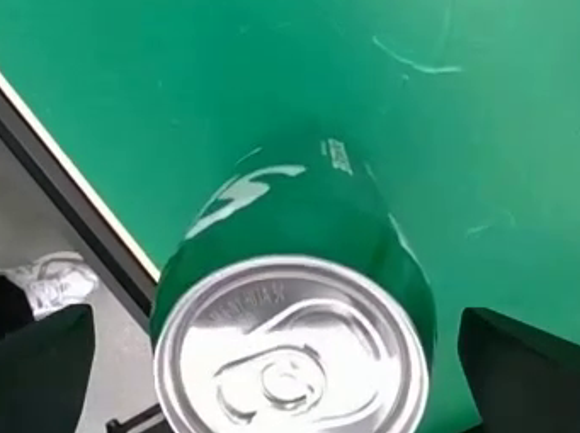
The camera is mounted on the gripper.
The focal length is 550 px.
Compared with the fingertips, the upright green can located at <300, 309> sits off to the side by 0.003 m right.
